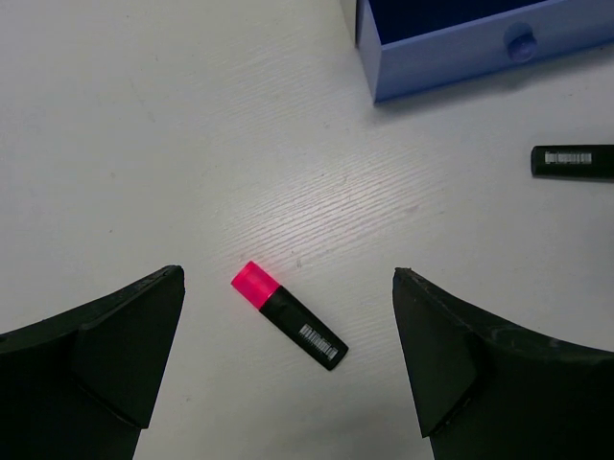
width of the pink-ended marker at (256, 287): 2.5 cm
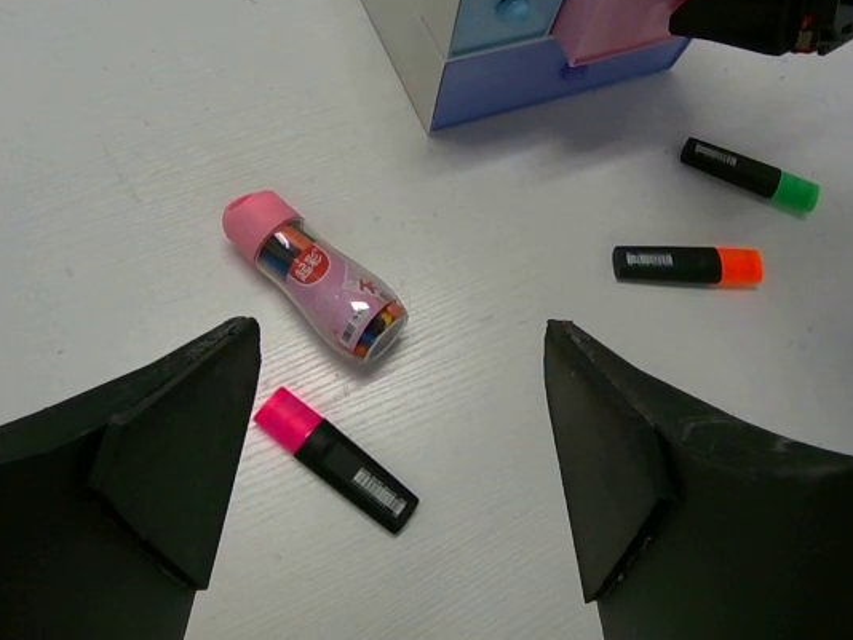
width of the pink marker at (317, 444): 2.5 cm
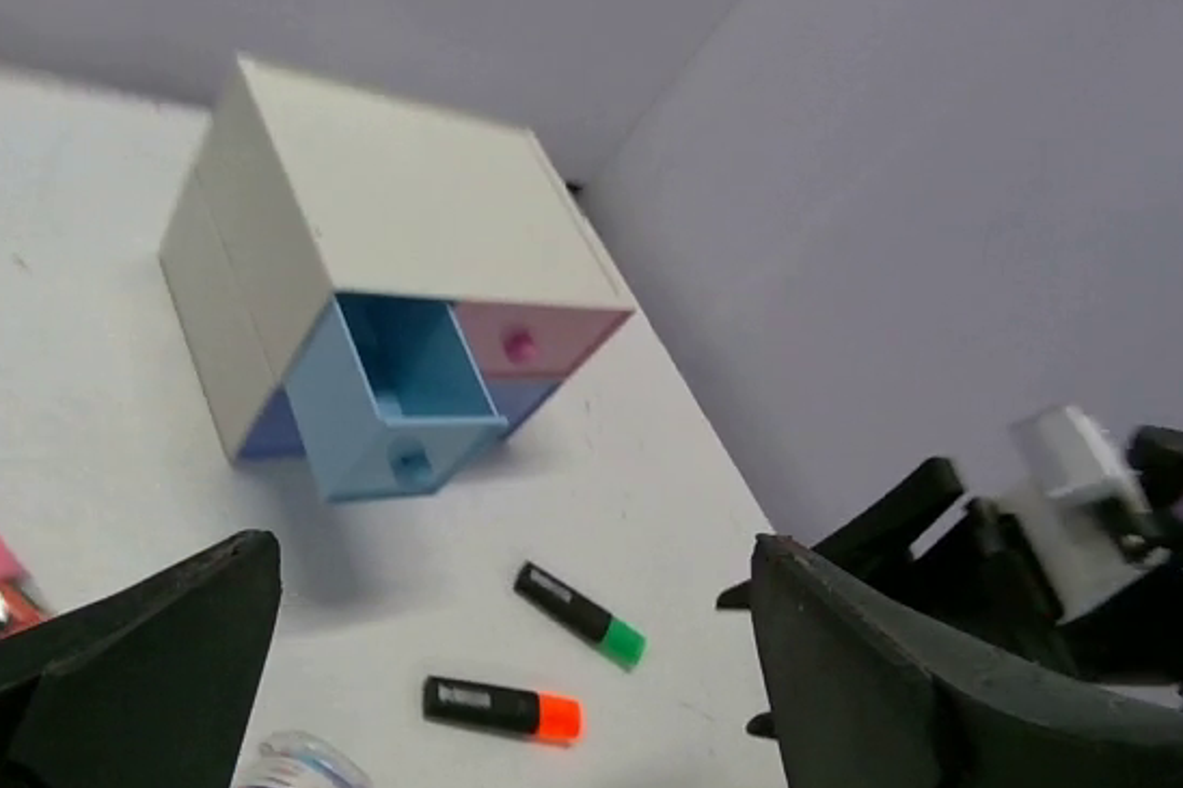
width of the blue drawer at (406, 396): 10.2 cm
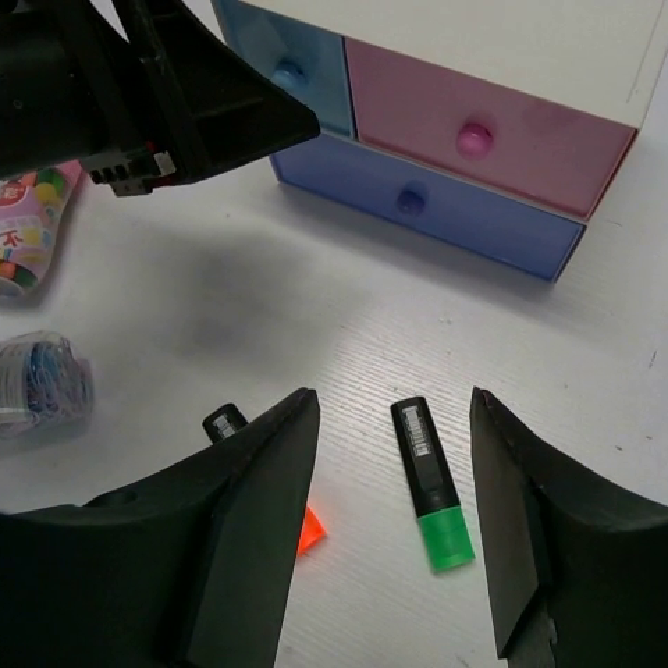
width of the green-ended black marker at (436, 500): 2.5 cm
